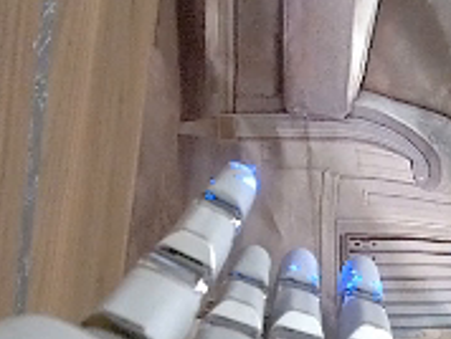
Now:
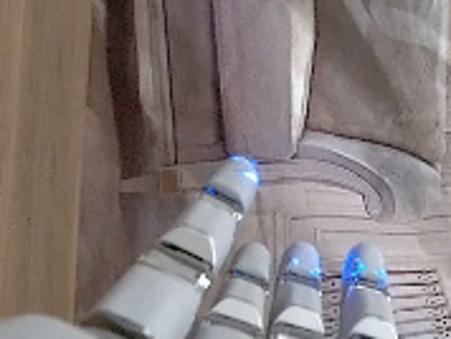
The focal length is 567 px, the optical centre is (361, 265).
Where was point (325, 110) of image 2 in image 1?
[382, 72]
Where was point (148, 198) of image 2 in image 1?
[205, 142]
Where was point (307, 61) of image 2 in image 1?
[369, 21]
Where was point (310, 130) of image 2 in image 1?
[366, 91]
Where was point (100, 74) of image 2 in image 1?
[168, 16]
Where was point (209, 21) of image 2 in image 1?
out of view
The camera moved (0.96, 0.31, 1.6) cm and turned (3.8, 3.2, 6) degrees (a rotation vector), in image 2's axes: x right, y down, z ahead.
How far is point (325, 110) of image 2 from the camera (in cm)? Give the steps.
Same point in image 1: (382, 72)
Lens distortion: small, but non-square pixels can throw off triangulation
Depth by eye ≈ 63.8 cm
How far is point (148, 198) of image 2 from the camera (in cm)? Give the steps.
Same point in image 1: (205, 142)
Lens distortion: small, but non-square pixels can throw off triangulation
Depth by eye ≈ 58.5 cm
